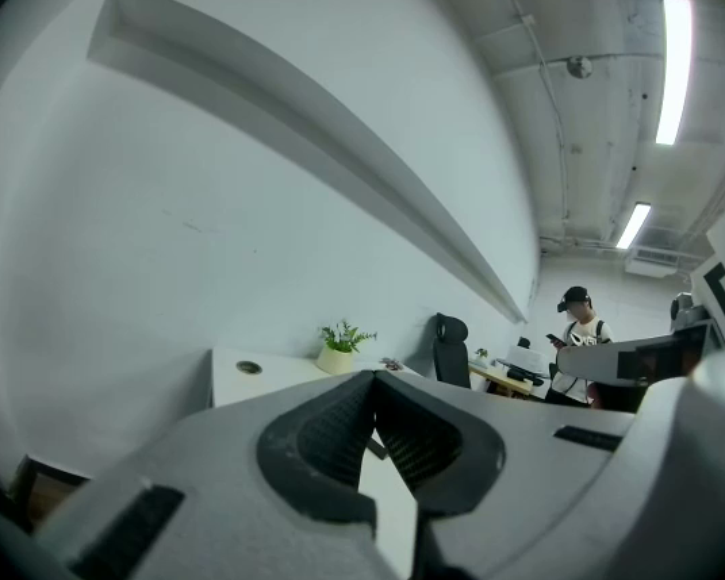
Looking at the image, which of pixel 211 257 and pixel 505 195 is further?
pixel 505 195

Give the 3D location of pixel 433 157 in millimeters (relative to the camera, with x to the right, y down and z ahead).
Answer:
(273, -510, 666)

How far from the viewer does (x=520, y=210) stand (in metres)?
1.707

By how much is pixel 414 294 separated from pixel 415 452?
0.979 metres

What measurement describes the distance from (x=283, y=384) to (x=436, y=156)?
0.924m

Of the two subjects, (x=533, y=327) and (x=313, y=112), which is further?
(x=533, y=327)

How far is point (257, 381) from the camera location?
17.37 inches

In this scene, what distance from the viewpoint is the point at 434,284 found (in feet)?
3.727

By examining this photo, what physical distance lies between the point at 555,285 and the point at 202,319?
5.509 meters

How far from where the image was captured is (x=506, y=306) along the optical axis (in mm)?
2479

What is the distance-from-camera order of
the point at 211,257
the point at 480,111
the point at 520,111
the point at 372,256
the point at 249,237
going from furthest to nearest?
1. the point at 520,111
2. the point at 480,111
3. the point at 372,256
4. the point at 249,237
5. the point at 211,257

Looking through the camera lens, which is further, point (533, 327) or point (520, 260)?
point (533, 327)

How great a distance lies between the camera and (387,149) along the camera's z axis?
0.542 metres

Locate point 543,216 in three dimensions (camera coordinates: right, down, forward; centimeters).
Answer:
(306.2, -118.8, 261.0)

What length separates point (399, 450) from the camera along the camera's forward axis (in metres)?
0.088

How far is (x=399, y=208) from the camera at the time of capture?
833 mm

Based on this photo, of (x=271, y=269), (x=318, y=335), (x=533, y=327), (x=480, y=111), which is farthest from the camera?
(x=533, y=327)

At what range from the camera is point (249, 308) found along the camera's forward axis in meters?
0.550

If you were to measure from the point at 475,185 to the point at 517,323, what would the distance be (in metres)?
3.671

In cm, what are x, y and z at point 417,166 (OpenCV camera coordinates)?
(18.9, -42.7, 62.1)

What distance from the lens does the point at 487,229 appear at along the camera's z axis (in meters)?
1.126

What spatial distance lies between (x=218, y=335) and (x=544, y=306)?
17.574 feet

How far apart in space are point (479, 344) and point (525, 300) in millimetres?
1747
